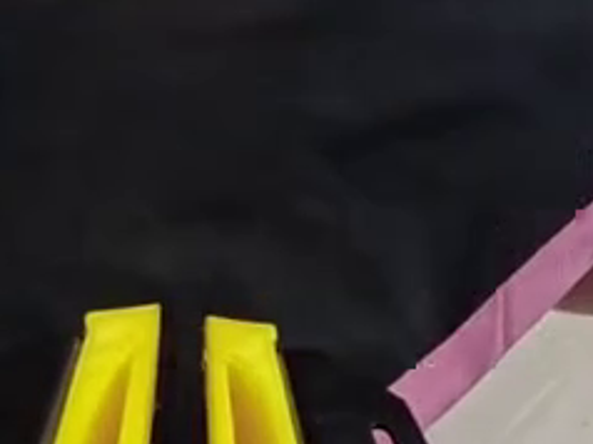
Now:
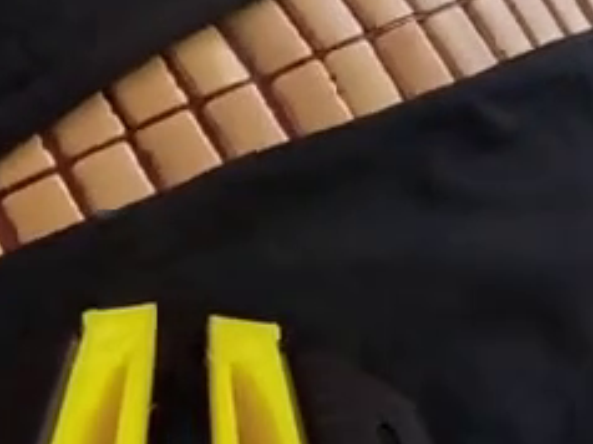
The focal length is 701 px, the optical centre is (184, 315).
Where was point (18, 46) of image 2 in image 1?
out of view
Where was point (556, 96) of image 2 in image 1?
out of view
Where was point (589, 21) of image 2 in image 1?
out of view
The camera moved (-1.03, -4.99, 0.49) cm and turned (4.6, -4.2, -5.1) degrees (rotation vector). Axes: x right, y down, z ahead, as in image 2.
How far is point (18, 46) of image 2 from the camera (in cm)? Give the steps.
Same point in image 1: out of view, so can't triangulate
Estimated depth ≈ 17.9 cm
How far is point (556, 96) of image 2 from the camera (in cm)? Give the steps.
Same point in image 1: out of view, so can't triangulate
Estimated depth ≈ 21.5 cm
